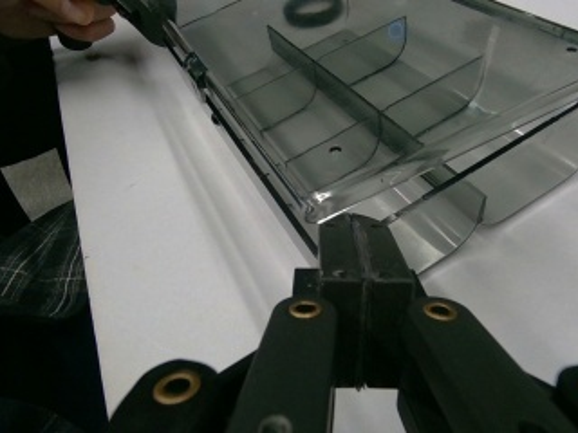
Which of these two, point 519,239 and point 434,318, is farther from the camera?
point 519,239

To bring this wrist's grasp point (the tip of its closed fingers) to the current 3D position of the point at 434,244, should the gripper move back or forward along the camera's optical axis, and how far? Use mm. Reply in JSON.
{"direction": "forward", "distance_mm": 23}

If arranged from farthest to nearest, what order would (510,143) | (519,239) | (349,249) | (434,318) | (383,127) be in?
1. (383,127)
2. (519,239)
3. (510,143)
4. (349,249)
5. (434,318)

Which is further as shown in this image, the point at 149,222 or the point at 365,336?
the point at 149,222

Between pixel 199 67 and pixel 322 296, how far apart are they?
0.137m

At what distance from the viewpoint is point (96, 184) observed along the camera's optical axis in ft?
0.745

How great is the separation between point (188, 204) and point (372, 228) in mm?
125

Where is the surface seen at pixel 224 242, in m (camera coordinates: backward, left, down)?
(-0.177, 0.028, 0.012)

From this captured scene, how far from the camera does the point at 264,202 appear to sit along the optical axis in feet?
0.609

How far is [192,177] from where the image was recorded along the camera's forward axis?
211 mm

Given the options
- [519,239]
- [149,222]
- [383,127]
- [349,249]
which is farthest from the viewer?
[149,222]

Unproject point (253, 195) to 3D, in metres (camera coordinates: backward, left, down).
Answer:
(-0.190, 0.017, -0.010)

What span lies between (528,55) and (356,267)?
13.3cm

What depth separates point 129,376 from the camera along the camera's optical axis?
0.148 metres

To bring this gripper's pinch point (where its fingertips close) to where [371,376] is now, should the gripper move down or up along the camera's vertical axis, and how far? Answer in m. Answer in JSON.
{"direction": "down", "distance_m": 0.025}

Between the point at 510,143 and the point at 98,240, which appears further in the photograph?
the point at 98,240

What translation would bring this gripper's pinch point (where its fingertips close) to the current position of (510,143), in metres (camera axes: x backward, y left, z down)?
(-0.003, -0.052, -0.029)

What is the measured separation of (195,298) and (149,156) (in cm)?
10.8

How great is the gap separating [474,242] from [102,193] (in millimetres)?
190

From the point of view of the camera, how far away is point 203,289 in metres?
0.164

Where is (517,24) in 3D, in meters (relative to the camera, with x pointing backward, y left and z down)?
(-0.150, -0.091, -0.077)

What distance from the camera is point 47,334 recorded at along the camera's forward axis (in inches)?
9.99

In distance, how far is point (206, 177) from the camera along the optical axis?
20.8cm

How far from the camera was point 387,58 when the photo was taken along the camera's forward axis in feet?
0.763

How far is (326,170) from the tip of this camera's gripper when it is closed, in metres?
0.080

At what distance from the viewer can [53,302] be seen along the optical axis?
0.294m
